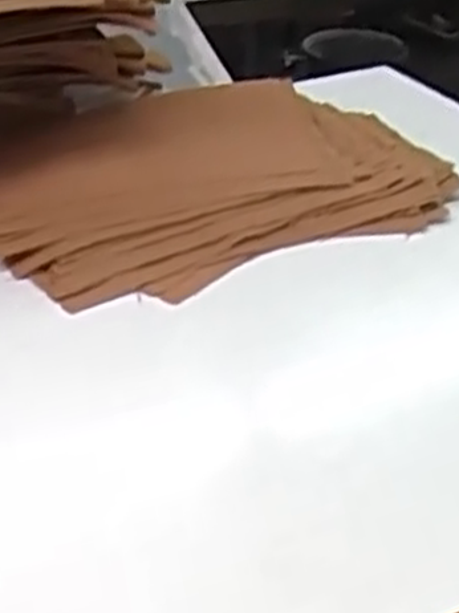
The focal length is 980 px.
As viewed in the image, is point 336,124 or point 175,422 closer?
point 175,422

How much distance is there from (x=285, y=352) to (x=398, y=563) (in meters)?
0.105

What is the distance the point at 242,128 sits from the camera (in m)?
0.569

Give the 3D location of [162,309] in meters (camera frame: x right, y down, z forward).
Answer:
(-0.031, 0.001, 0.461)

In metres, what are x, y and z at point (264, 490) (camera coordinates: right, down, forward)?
(0.015, 0.081, 0.446)

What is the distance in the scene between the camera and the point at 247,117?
57.7 centimetres

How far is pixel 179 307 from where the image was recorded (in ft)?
1.519

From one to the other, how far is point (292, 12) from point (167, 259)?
0.653 metres

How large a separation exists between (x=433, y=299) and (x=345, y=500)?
0.109m

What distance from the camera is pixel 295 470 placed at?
452mm

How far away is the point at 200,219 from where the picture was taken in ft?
1.646

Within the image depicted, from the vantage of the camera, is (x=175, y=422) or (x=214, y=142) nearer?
(x=175, y=422)

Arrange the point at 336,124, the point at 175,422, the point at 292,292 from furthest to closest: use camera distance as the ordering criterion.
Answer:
the point at 336,124
the point at 292,292
the point at 175,422

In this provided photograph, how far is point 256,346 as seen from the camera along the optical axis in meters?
0.460

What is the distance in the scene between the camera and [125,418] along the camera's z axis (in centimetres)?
43.1

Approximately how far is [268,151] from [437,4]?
2.036ft

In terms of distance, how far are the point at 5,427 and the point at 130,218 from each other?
0.132m

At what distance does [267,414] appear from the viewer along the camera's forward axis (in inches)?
17.80

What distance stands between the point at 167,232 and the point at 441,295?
0.140m

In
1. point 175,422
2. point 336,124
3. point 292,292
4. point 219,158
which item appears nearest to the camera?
point 175,422

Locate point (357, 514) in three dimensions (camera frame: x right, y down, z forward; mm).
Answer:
(57, 93, 456)

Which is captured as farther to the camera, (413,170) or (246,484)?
(413,170)

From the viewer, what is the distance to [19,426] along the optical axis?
1.377 feet
